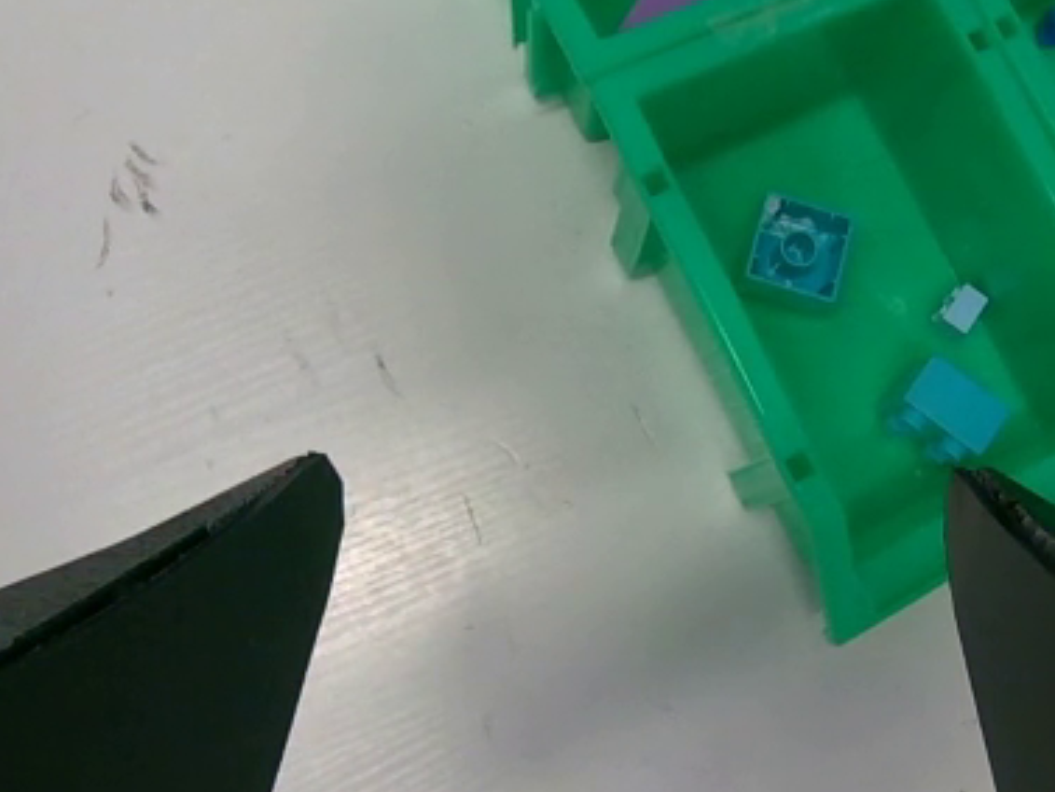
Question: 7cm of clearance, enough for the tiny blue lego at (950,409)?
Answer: yes

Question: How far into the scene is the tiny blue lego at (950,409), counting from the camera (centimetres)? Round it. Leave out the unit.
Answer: 36

